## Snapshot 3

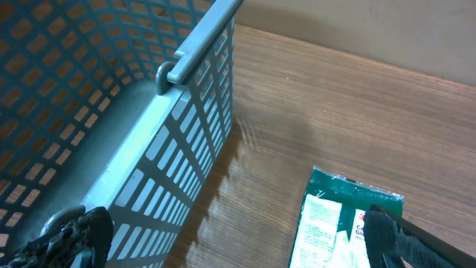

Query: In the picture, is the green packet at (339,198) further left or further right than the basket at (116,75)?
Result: right
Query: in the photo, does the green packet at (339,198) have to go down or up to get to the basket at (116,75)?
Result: up
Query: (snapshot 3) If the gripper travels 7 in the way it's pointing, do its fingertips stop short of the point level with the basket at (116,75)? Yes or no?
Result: yes
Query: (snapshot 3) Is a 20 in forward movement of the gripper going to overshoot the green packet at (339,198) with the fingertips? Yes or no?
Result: yes
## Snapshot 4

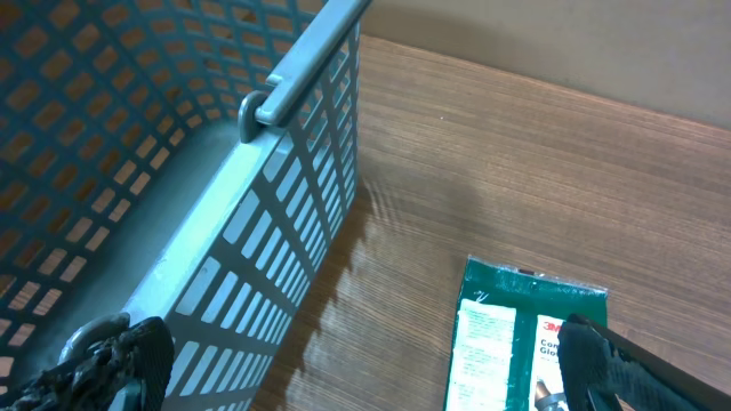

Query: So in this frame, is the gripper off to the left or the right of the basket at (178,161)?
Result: right
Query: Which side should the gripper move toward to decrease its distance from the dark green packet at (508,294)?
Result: right
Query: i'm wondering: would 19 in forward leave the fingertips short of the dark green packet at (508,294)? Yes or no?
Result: no
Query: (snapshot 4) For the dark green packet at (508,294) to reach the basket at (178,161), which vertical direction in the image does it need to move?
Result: up
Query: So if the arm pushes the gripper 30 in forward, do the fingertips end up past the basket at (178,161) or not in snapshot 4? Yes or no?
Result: yes
